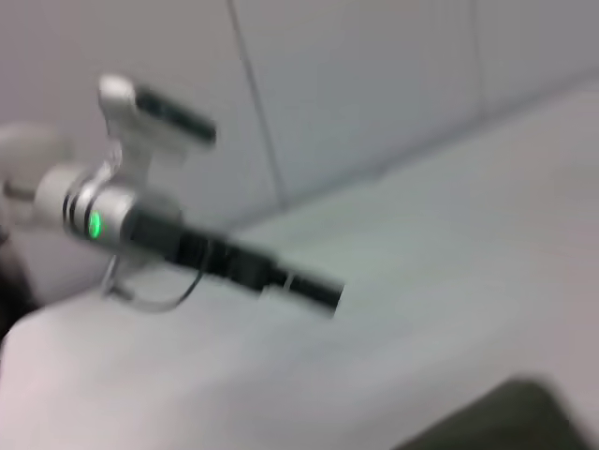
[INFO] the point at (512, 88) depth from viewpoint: 1.01 m.
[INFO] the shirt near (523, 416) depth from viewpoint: 0.43 m.
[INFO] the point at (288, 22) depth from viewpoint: 0.82 m.
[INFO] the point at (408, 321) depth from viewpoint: 0.57 m.
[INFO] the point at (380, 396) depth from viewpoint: 0.49 m.
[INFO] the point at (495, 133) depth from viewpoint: 0.93 m.
